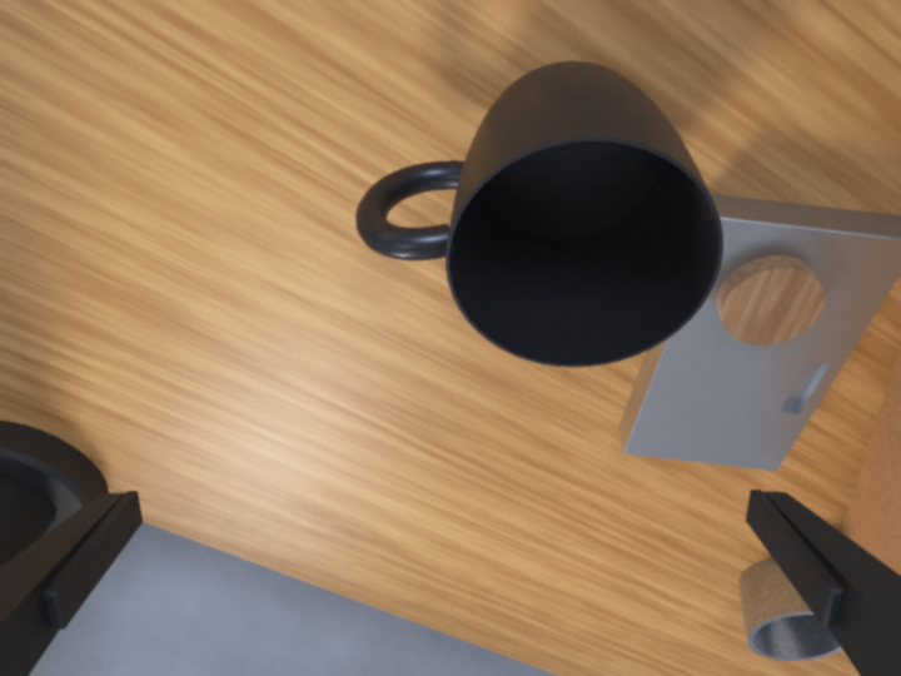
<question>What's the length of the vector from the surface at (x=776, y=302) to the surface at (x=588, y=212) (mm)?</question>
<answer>76</answer>
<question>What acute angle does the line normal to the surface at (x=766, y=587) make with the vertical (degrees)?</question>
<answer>83</answer>
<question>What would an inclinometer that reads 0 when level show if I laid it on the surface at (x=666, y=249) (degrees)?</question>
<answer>87</answer>
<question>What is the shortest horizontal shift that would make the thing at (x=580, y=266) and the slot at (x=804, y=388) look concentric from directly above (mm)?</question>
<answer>144</answer>
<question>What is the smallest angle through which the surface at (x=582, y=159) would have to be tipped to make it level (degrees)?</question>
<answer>0</answer>
